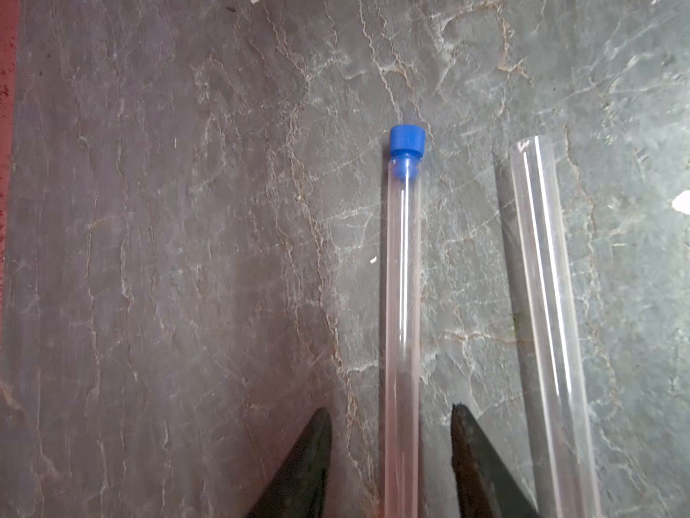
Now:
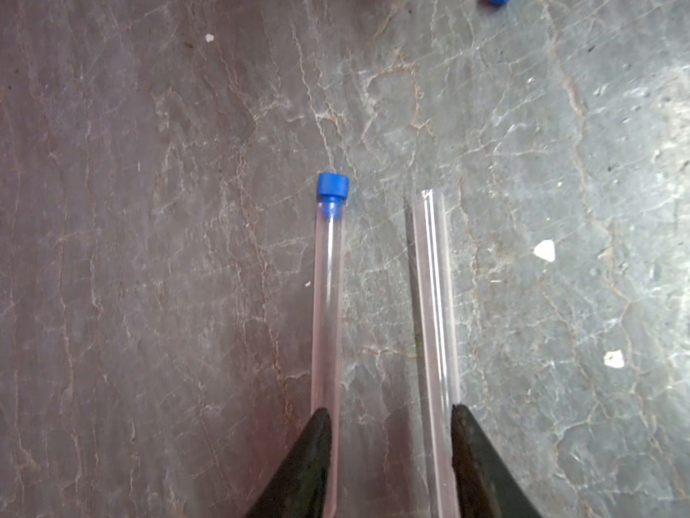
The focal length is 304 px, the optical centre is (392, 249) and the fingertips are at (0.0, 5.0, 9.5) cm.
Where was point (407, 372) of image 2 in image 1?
[504, 361]
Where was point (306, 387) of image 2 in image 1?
[374, 381]
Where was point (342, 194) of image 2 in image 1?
[418, 150]
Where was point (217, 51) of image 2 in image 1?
[263, 12]
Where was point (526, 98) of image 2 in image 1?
[651, 23]
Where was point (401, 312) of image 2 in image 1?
[494, 288]
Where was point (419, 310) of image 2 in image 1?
[521, 284]
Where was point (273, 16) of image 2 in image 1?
out of view
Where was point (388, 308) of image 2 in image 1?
[476, 284]
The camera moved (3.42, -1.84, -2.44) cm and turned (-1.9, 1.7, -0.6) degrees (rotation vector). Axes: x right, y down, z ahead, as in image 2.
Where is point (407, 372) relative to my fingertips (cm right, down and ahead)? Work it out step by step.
In image 1: (504, 361)
Lens distortion: small
With the camera's turn undone = (504, 361) rotated by (1.9, -1.7, 0.6) degrees = (492, 350)
Parallax in x = 492 - 407 = 85 px
Pixels from centre = 492 - 392 = 100 px
Depth = (focal length × move right - pixels from centre × move ahead) / parallax = (304 × 3.42 - 100 × (-2.44)) / 85 = (1039.68 - (-244)) / 85 = 1283.68 / 85 = 15.1 cm
Right of the camera ≈ 0.7 cm
Down from the camera ≈ 5.7 cm
Offset = (right, down, depth) - fingertips = (0.7, 5.7, 15.1) - (0.0, 5.0, 9.5) = (0.7, 0.7, 5.6) cm
If I closed now, would that point be between the fingertips? no
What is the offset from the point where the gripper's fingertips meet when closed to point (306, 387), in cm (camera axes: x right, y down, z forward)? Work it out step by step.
In image 1: (374, 381)
Lens distortion: small
With the camera's turn undone = (374, 381) rotated by (1.9, -1.7, 0.6) degrees = (364, 369)
Parallax in x = 364 - 306 = 58 px
Pixels from centre = 364 - 392 = -28 px
Depth = (focal length × move right - pixels from centre × move ahead) / parallax = (304 × 3.42 - (-28) × (-2.44)) / 58 = (1039.68 - 68.32) / 58 = 971.36 / 58 = 16.7 cm
Right of the camera ≈ -4.8 cm
Down from the camera ≈ 7.1 cm
Offset = (right, down, depth) - fingertips = (-4.8, 7.1, 16.7) - (0.0, 5.0, 9.5) = (-4.8, 2.1, 7.2) cm
If I closed now, would that point be between the fingertips? no
